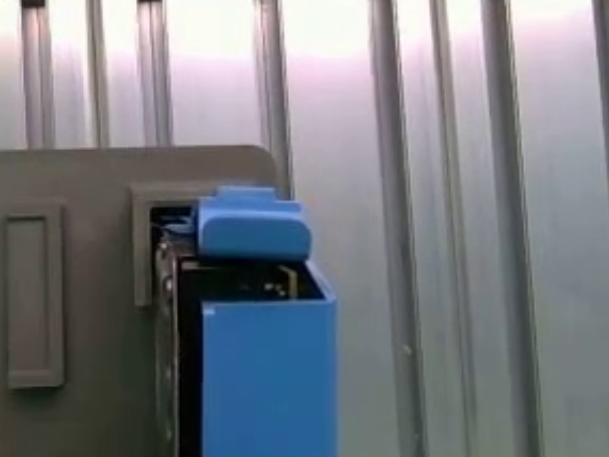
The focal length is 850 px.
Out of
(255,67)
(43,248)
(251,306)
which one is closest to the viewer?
(251,306)

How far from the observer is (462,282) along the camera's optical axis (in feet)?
0.99

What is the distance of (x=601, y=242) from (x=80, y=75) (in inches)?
7.38

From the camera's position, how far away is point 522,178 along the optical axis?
30.2 centimetres

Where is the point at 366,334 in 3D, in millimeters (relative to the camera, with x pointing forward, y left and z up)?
(295, -20, -35)

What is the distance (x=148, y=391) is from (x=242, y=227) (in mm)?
150

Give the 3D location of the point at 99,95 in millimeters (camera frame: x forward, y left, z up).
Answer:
(275, 69, 45)

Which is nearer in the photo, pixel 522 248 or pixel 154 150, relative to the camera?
pixel 154 150

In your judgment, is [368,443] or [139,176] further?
[368,443]

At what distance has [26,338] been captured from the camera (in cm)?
26.0

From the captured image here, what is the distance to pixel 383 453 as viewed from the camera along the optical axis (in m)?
0.30

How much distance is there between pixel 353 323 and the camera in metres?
0.29

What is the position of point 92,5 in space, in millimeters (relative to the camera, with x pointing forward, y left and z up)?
(274, 71, 75)

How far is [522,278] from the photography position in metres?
0.30

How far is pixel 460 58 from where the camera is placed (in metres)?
0.30

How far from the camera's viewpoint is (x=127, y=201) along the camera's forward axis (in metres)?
0.27

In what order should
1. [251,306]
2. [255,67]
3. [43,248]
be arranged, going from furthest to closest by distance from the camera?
1. [255,67]
2. [43,248]
3. [251,306]

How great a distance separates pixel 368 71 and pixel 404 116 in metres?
0.02

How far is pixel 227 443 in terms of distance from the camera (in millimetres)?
128

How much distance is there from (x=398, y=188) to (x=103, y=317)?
0.11m

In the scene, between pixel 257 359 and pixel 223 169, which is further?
pixel 223 169

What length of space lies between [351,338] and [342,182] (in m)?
0.05

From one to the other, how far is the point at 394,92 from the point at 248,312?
18.1cm
